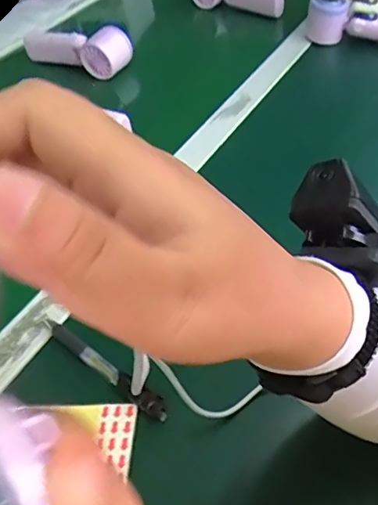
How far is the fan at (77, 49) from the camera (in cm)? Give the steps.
Edge pixels: (27, 54), (132, 45)
Real size ~ 15.7 cm
Size in pixels = sqrt((132 - 27)**2 + (54 - 45)**2) = 105 px
Focal length ~ 500 px
Depth = focal length * real size / size in pixels = 500 * 15.7 / 105 = 74.8 cm
